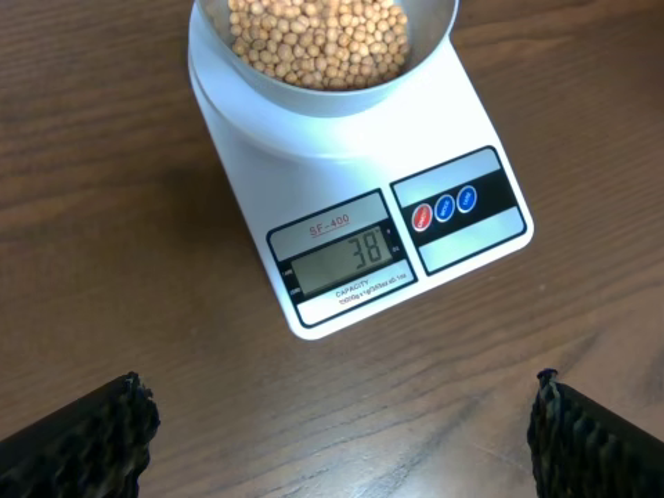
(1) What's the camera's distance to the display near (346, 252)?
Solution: about 241 mm
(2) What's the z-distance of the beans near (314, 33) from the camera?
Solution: about 224 mm
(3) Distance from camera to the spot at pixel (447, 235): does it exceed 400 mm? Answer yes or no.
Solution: no
